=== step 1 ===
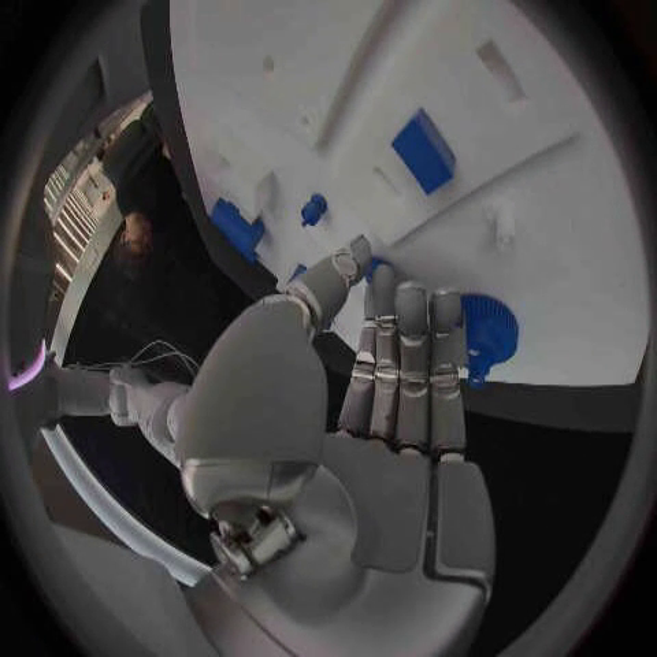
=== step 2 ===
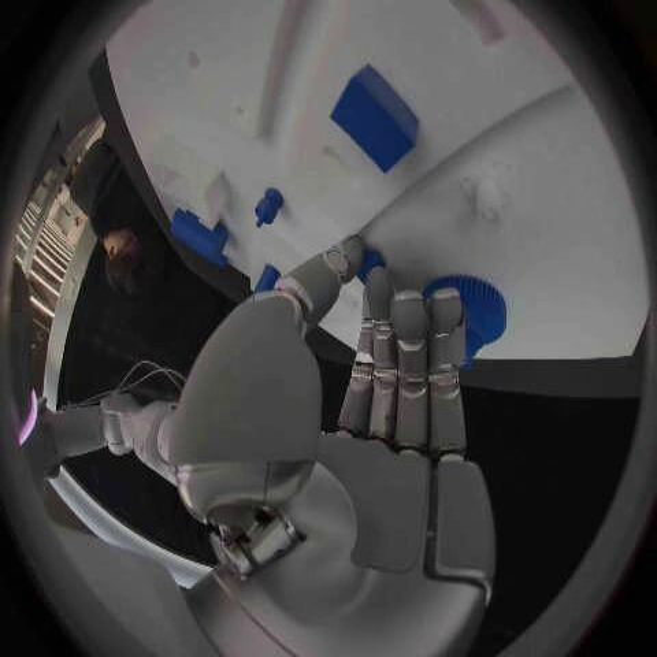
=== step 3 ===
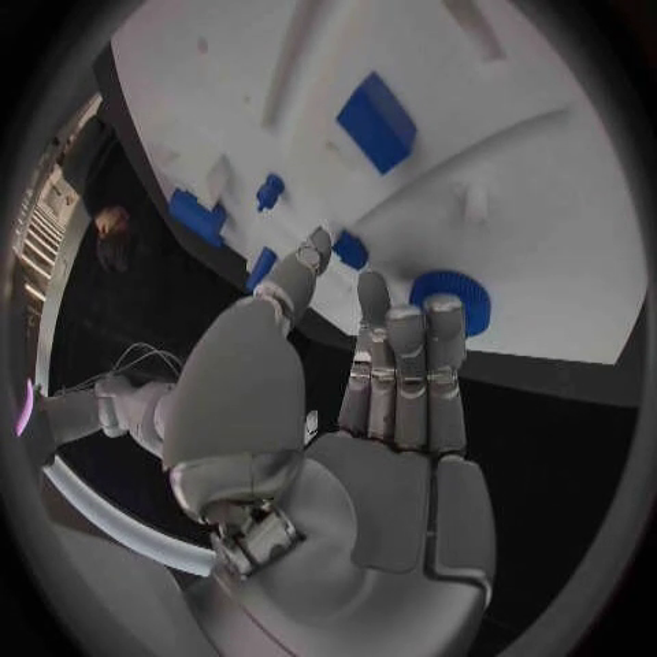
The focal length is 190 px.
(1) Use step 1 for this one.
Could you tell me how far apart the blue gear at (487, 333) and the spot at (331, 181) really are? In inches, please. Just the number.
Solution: 5.1
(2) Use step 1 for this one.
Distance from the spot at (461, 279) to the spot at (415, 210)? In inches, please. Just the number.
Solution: 2.0
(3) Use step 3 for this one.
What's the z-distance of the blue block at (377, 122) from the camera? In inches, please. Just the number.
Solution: 1.5
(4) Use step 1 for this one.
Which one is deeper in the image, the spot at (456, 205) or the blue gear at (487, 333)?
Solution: blue gear at (487, 333)
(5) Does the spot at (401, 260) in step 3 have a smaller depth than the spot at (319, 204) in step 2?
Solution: No
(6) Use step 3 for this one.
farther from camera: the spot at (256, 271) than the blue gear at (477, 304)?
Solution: Yes
